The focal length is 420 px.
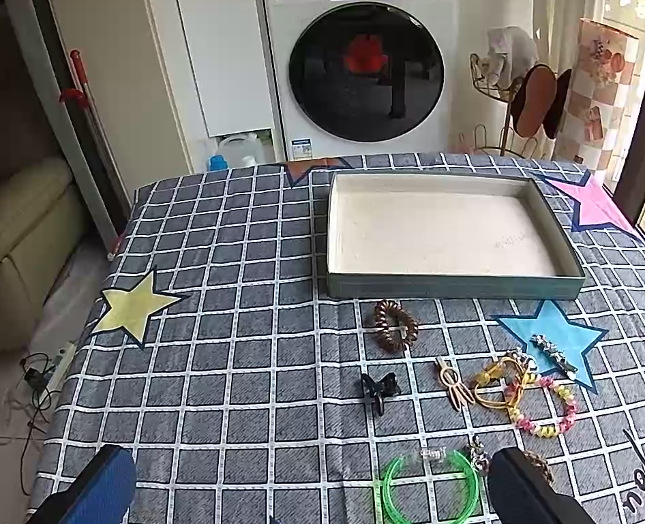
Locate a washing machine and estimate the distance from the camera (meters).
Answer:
(360, 67), 1.237 meters

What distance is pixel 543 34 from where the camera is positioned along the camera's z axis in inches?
43.94

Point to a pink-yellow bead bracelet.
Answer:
(551, 407)

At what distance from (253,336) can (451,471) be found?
0.229 m

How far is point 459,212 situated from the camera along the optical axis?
0.541 meters

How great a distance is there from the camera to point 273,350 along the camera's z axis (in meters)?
0.399

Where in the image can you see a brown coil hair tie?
(395, 326)

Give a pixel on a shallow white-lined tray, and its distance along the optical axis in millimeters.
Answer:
(448, 289), 424 millimeters

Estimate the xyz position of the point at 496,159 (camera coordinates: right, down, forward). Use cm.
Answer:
(29.0, -18.0, 65.1)

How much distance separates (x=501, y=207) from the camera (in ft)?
1.800

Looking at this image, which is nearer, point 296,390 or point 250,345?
point 296,390

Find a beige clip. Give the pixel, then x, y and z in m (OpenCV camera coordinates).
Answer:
(453, 383), at (0.118, 0.106, 0.351)

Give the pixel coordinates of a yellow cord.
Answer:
(494, 387)

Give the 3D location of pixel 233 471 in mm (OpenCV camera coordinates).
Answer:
(-73, 170, 307)

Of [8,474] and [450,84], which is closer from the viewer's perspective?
[8,474]

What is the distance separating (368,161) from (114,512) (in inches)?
24.52

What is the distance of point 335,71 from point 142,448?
4.011 ft

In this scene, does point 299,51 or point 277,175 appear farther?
point 299,51

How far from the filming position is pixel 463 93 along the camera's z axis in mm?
1313

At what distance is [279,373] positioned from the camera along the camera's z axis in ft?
1.243

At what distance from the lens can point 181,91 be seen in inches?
44.10

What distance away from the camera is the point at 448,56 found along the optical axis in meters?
1.220

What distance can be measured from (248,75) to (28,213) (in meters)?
0.794
